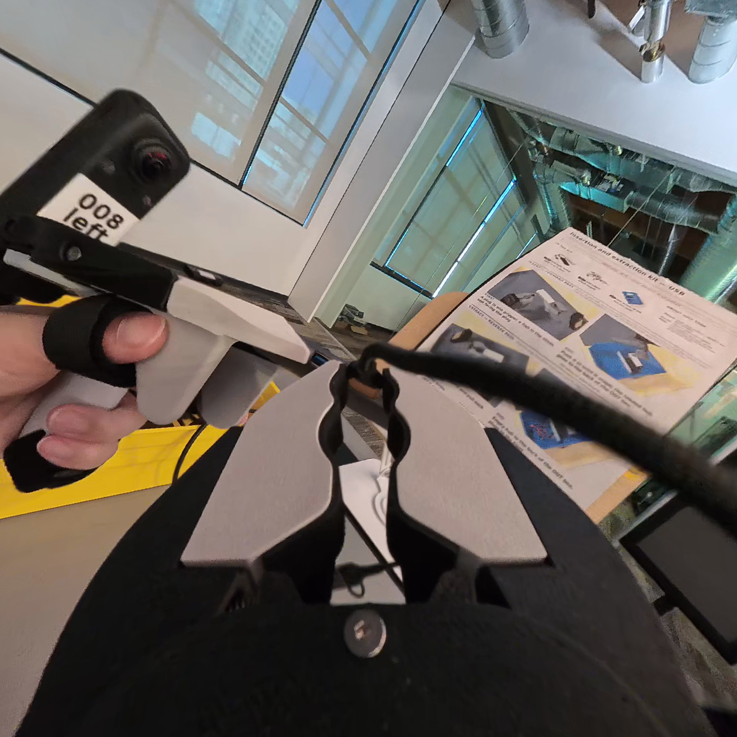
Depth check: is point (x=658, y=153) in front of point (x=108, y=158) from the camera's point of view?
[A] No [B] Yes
[A] No
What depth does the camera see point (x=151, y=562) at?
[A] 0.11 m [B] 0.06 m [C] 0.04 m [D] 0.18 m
[B] 0.06 m
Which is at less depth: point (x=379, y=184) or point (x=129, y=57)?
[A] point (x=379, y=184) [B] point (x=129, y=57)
[B] point (x=129, y=57)
